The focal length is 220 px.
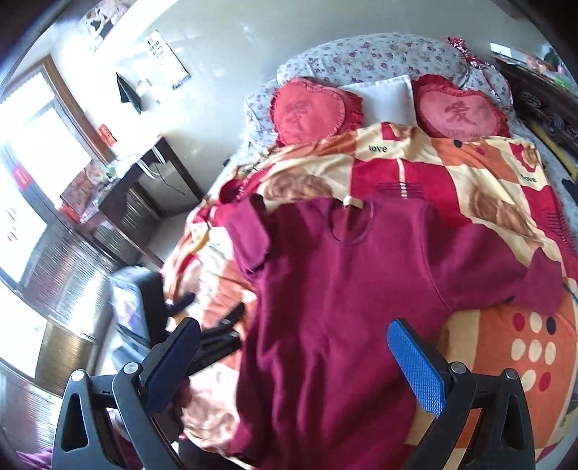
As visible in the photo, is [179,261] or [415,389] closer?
[415,389]

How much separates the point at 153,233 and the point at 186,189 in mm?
773

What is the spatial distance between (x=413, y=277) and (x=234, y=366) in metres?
0.376

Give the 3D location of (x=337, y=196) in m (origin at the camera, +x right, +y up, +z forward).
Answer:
(0.119, 0.139, 0.537)

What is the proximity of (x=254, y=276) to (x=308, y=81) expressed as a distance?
2.590 feet

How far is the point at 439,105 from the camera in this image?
0.581 meters

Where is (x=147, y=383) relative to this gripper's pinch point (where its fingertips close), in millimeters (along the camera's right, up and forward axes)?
(-53, -12, -70)

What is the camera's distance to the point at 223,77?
3.672 feet

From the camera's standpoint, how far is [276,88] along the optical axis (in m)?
0.872

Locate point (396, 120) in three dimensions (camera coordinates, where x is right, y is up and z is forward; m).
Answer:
(0.398, 0.497, 0.664)

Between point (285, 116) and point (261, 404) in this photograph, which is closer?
point (261, 404)

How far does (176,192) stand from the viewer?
2.142 m

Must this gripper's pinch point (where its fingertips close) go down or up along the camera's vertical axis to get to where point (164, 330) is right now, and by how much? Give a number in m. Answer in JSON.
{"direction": "down", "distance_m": 0.047}

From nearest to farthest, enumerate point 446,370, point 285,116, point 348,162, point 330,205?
point 446,370, point 330,205, point 348,162, point 285,116

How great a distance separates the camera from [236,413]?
337 millimetres

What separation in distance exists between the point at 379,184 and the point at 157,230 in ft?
8.636

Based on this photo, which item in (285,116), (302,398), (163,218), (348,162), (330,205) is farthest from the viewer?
(163,218)

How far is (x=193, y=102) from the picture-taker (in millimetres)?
1312

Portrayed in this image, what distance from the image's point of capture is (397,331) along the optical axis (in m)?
0.101

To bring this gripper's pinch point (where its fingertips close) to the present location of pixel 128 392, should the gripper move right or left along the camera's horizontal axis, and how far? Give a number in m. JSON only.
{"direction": "left", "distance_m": 0.057}

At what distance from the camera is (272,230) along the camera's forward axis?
0.486 meters

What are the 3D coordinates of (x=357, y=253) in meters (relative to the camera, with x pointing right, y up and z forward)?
(0.118, -0.001, 0.384)

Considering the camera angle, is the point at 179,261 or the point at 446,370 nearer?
the point at 446,370

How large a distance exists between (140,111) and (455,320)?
2381 mm

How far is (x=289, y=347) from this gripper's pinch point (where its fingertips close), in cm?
26.4

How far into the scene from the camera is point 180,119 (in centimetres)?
144.5

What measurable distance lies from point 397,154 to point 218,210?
54.9cm
